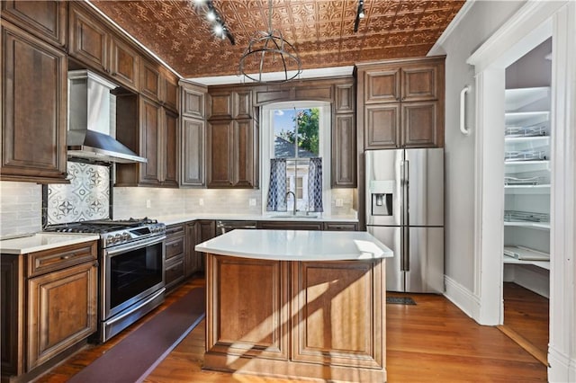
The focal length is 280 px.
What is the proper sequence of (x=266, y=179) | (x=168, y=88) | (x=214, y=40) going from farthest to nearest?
(x=266, y=179)
(x=168, y=88)
(x=214, y=40)

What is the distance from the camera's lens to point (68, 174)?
2756 mm

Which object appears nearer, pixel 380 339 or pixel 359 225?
pixel 380 339

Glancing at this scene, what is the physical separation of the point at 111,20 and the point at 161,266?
8.47 ft

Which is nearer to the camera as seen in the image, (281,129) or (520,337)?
(520,337)

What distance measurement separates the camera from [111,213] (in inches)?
130

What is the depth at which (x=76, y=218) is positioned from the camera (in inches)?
112

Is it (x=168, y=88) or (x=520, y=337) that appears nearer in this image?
(x=520, y=337)

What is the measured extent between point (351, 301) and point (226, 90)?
11.8ft

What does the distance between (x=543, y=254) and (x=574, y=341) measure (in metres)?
1.86

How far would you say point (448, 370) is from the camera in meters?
1.95

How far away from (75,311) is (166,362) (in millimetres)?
787

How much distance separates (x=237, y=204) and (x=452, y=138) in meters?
3.16

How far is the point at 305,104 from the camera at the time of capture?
14.6 ft

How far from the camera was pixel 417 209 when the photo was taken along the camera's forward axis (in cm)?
343

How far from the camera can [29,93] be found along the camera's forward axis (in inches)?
81.0

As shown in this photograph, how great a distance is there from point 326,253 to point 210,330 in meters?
1.01

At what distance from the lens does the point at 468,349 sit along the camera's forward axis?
2217mm

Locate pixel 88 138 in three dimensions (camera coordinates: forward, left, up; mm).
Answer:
(2514, 1782, 471)

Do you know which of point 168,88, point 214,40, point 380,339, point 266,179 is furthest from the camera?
point 266,179

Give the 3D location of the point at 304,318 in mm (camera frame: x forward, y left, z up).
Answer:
(1860, -110, -843)

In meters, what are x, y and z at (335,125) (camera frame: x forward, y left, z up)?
(3.98, -0.67, 0.94)

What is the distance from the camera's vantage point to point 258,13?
2756 mm
